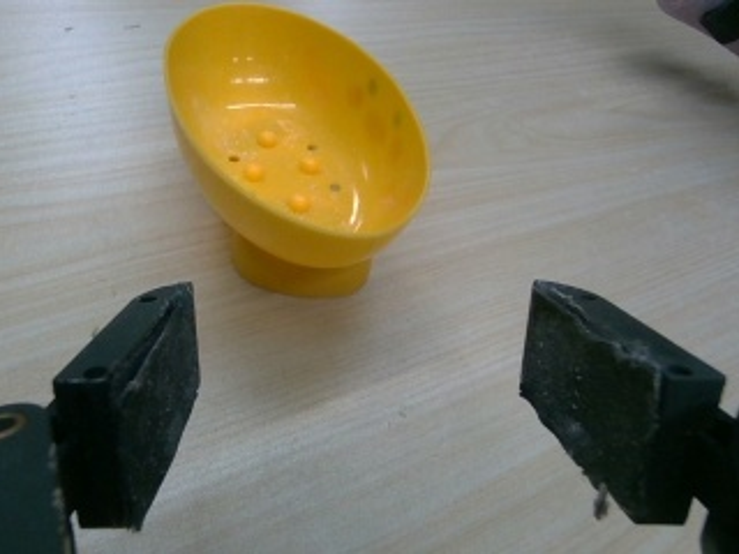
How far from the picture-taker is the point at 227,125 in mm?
186

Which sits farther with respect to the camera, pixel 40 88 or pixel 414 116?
pixel 40 88

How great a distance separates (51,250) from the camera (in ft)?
0.541

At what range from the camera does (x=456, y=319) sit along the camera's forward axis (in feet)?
0.628

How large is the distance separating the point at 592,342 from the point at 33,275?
0.542ft

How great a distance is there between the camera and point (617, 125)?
32.0cm

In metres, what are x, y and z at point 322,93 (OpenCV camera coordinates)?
(-0.019, -0.072, 0.196)

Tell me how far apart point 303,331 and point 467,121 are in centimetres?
17.1

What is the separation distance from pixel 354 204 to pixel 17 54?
0.628 ft

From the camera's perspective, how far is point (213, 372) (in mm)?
153

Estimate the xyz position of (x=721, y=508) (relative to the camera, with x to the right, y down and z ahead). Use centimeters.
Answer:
(4.5, 3.0, 6.8)

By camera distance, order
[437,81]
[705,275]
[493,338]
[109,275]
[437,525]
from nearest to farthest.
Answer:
1. [437,525]
2. [109,275]
3. [493,338]
4. [705,275]
5. [437,81]

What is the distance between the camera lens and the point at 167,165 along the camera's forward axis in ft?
0.673

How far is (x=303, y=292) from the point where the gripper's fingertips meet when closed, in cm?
6.8

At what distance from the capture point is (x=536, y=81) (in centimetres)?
33.3

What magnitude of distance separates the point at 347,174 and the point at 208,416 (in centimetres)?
9.9

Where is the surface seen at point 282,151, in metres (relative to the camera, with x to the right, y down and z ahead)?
(-0.033, -0.048, 0.189)

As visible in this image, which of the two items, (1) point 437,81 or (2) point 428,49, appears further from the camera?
(2) point 428,49

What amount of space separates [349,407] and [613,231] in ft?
0.541

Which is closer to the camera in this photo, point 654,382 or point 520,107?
point 654,382

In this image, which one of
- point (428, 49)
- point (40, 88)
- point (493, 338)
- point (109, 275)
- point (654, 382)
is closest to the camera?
point (654, 382)

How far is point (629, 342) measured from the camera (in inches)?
3.05

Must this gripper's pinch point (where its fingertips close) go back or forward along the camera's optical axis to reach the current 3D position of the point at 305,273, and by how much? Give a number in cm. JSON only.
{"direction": "forward", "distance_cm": 5.9}

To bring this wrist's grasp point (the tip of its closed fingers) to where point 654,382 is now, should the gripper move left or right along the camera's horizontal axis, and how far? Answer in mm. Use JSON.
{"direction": "right", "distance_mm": 39}

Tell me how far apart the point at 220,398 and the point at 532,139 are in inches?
8.77

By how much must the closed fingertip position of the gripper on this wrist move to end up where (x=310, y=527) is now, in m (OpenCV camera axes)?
(-0.015, 0.060, 0.019)

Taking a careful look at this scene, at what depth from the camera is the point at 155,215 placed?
186 millimetres
